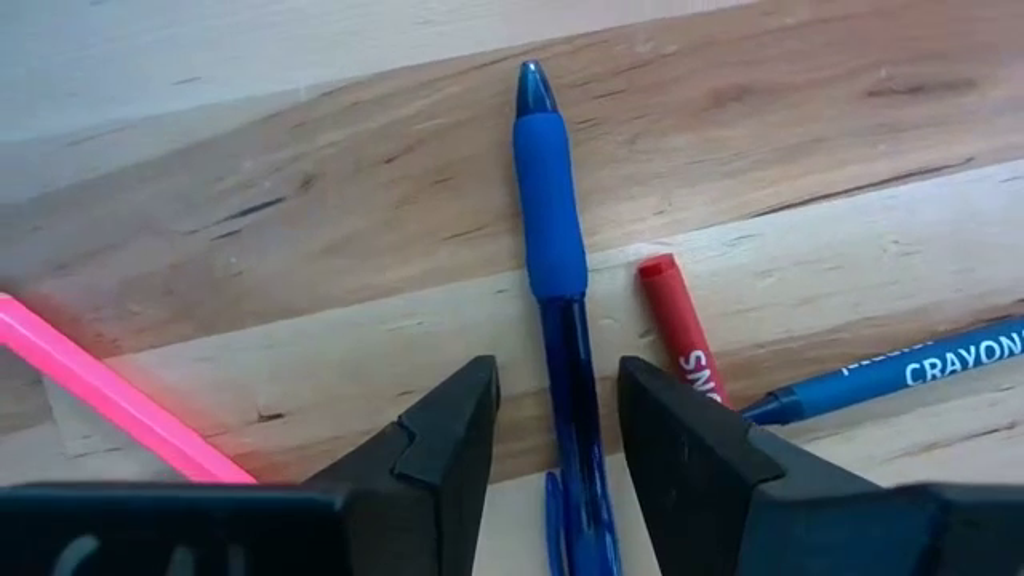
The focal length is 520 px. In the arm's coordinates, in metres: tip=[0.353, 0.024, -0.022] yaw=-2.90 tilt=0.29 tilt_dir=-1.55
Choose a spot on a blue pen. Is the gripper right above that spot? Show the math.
Blue pen: pixel (551, 255)
Going straight down, the gripper lands at: (563, 383)
Error right in the picture ≈ -0.004 m
Error up in the picture ≈ 0.027 m
Picture right, in the arm's axes = (cos(yaw), sin(yaw)) = (cos(-2.90), sin(-2.90)) = (-0.971, -0.239)
Picture up, in the arm's axes = (-sin(yaw), cos(yaw)) = (0.239, -0.971)
Move = error right × picture right + error up × picture up = -0.004 × (-0.971, -0.239) + 0.027 × (0.239, -0.971) = (0.010, -0.025) m
Target = tip + move = (0.353, 0.024) + (0.010, -0.025) = (0.363, -0.001) m
Distance to move = √(0.010² + (-0.025)²) = 0.027 m
Lined up (within 0.02 m)? 0.027 ≥ 0.02, so no
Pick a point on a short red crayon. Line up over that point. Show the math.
Short red crayon: pixel (682, 327)
Going straight down, the gripper lands at: (563, 383)
Error right in the picture ≈ 0.023 m
Error up in the picture ≈ 0.012 m
Picture right, in the arm's axes = (cos(yaw), sin(yaw)) = (cos(-2.90), sin(-2.90)) = (-0.971, -0.239)
Picture up, in the arm's axes = (-sin(yaw), cos(yaw)) = (0.239, -0.971)
Move = error right × picture right + error up × picture up = 0.023 × (-0.971, -0.239) + 0.012 × (0.239, -0.971) = (-0.019, -0.017) m
Target = tip + move = (0.353, 0.024) + (-0.019, -0.017) = (0.334, 0.007) m
Distance to move = √((-0.019)² + (-0.017)²) = 0.025 m
Lined up to begin with (within 0.02 m)? 0.025 ≥ 0.02, so no
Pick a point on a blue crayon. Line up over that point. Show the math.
Blue crayon: pixel (912, 368)
Going straight down, the gripper lands at: (563, 383)
Error right in the picture ≈ 0.072 m
Error up in the picture ≈ 0.003 m
Picture right, in the arm's axes = (cos(yaw), sin(yaw)) = (cos(-2.90), sin(-2.90)) = (-0.971, -0.239)
Picture up, in the arm's axes = (-sin(yaw), cos(yaw)) = (0.239, -0.971)
Move = error right × picture right + error up × picture up = 0.072 × (-0.971, -0.239) + 0.003 × (0.239, -0.971) = (-0.069, -0.020) m
Target = tip + move = (0.353, 0.024) + (-0.069, -0.020) = (0.284, 0.004) m
Distance to move = √((-0.069)² + (-0.020)²) = 0.072 m
Lined up to begin with (within 0.02 m)? 0.072 ≥ 0.02, so no
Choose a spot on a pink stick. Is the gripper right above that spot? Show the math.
Pink stick: pixel (111, 399)
Going straight down, the gripper lands at: (563, 383)
Error right in the picture ≈ -0.090 m
Error up in the picture ≈ -0.002 m
Picture right, in the arm's axes = (cos(yaw), sin(yaw)) = (cos(-2.90), sin(-2.90)) = (-0.971, -0.239)
Picture up, in the arm's axes = (-sin(yaw), cos(yaw)) = (0.239, -0.971)
Move = error right × picture right + error up × picture up = -0.090 × (-0.971, -0.239) + (-0.002) × (0.239, -0.971) = (0.087, 0.023) m
Target = tip + move = (0.353, 0.024) + (0.087, 0.023) = (0.440, 0.047) m
Distance to move = √(0.087² + 0.023²) = 0.090 m
Lined up (within 0.02 m)? 0.090 ≥ 0.02, so no
